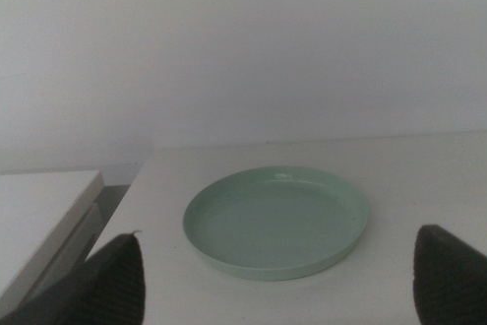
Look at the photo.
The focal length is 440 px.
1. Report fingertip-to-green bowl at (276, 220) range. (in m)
0.341 metres.
